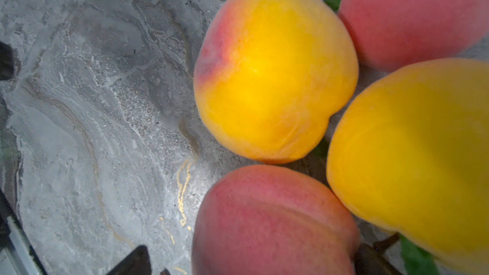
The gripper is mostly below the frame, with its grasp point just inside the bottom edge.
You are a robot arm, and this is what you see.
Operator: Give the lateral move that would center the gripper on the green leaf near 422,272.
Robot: 64 millimeters to the right
